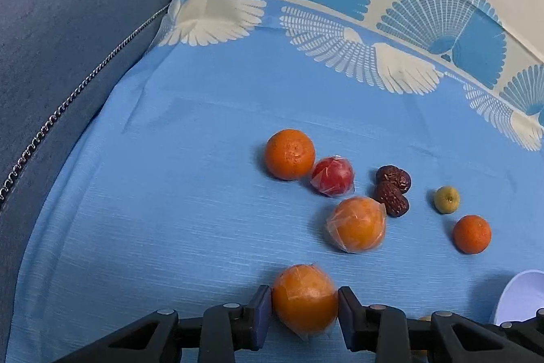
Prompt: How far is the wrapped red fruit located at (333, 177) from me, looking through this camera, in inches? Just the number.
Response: 8.6

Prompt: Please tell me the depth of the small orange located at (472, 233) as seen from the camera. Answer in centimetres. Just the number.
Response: 23.7

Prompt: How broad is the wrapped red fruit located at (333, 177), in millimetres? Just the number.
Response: 33

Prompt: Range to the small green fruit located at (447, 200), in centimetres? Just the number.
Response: 26.3

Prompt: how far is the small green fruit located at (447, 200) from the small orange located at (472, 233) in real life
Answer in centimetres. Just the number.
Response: 4.2

